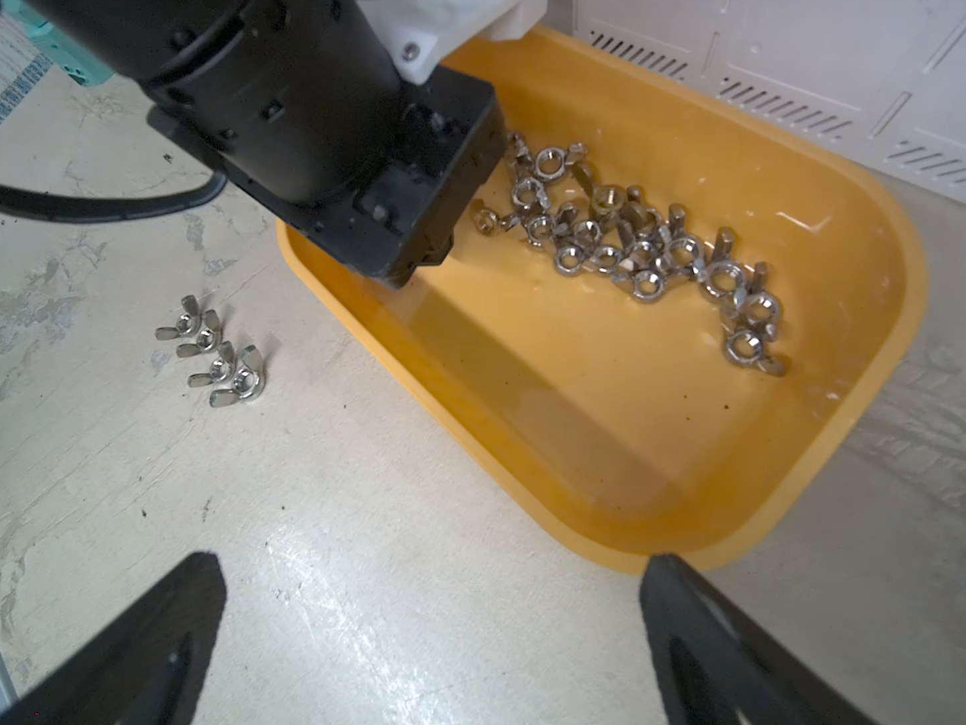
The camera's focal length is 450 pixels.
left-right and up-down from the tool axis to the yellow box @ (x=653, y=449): right by 10.3 centimeters, down by 5.3 centimeters
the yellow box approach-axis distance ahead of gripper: 10.2 centimeters
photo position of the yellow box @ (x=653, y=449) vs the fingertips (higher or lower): higher
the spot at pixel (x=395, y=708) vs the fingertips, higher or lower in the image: lower
